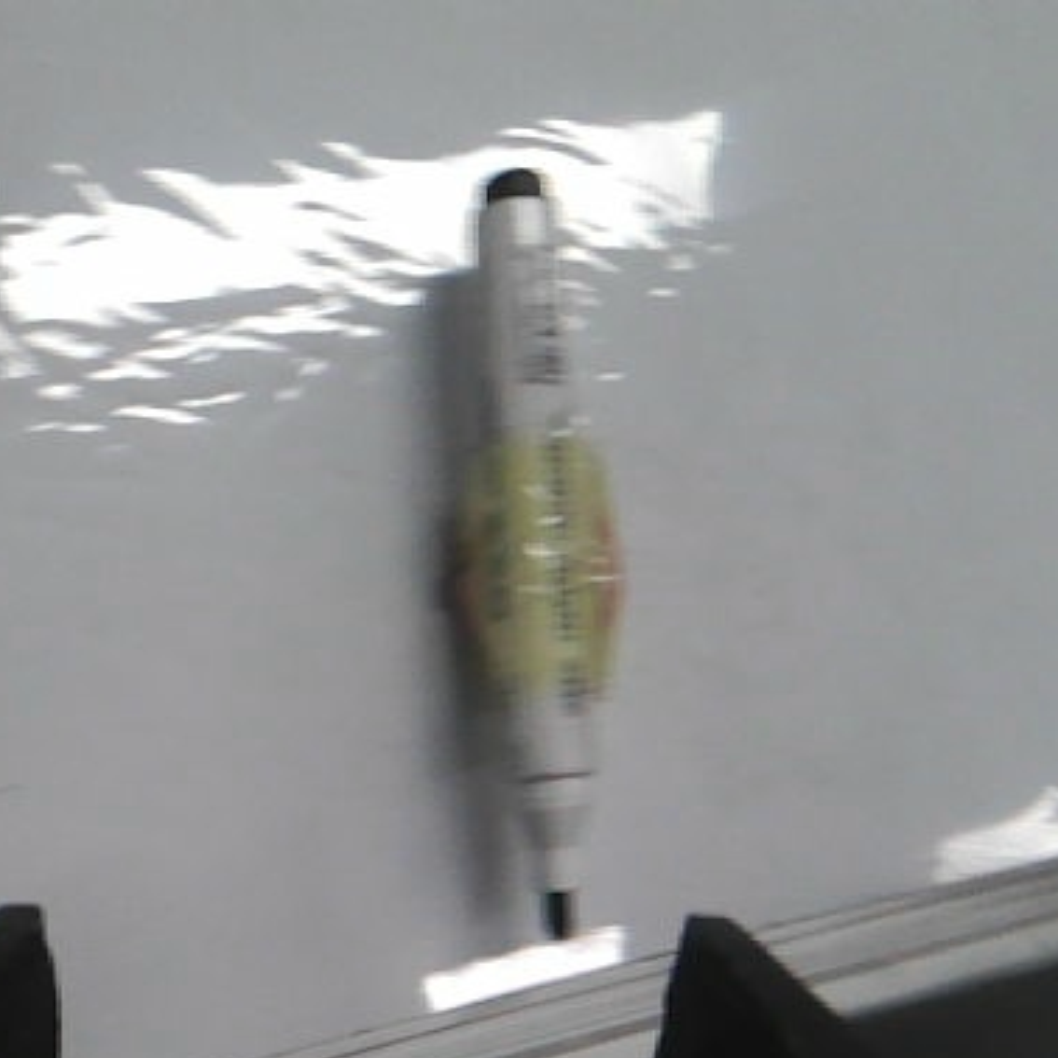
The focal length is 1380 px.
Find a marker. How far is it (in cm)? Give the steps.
Pixel: (538, 530)
Endpoints: (541, 180), (541, 891)
Apparent size = 891 - 180 = 711 px
Physical size ≈ 12.7 cm
Distance = focal length · physical size / apparent size = 1380 · 12.7 / 711 = 24.6 cm
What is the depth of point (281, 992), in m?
0.231
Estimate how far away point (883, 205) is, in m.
0.282
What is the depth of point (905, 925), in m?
0.255
